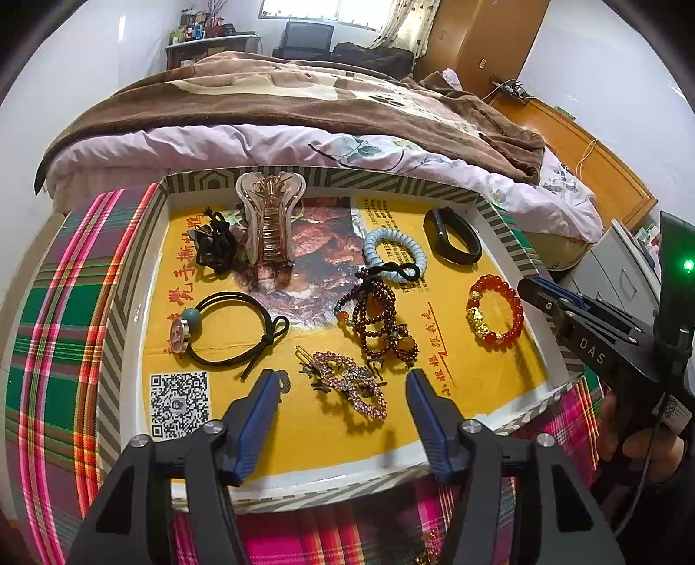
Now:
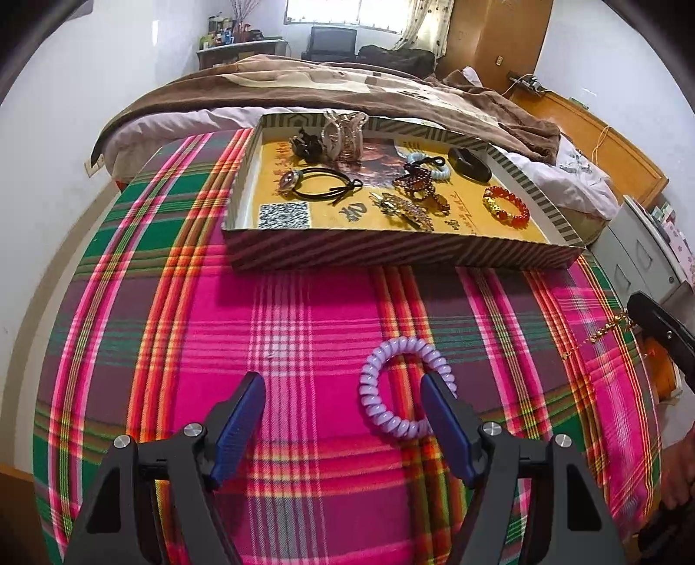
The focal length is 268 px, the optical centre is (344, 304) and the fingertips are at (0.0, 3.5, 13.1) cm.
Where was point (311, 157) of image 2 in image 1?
[219, 263]
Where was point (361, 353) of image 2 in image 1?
out of view
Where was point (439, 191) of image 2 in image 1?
[405, 318]
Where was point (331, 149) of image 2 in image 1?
[248, 247]
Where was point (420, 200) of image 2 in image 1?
[374, 347]
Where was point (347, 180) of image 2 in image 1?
[266, 319]
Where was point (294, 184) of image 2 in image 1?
[186, 341]
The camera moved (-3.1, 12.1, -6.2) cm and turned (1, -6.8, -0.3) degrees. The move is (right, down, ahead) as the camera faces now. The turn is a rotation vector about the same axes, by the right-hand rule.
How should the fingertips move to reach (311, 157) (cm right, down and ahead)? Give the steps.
Same point in image 1: (219, 263)
Lens distortion: too large to triangulate
Depth ≈ 23.5 cm
Right of the camera ≈ -3.3 cm
Down from the camera ≈ -14.6 cm
Offset = (right, down, depth) - fingertips = (-3.3, -14.6, 23.5) - (0.0, 3.5, 13.1) = (-3.3, -18.1, 10.4) cm
If I closed now, would that point be between the fingertips? no
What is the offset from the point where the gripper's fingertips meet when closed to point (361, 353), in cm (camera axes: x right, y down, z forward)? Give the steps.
Same point in image 1: out of view, so can't triangulate
Depth ≈ 13.8 cm
Right of the camera = (x - centre x) * depth / focal length = (361 - 344) * 13.8 / 268 = 0.9 cm
Down from the camera = (y - centre y) * depth / focal length = (353 - 304) * 13.8 / 268 = 2.5 cm
Offset = (right, down, depth) - fingertips = (0.9, 2.5, 13.8) - (0.0, 3.5, 13.1) = (0.9, -1.0, 0.7) cm
If I closed now, would that point be between the fingertips? maybe
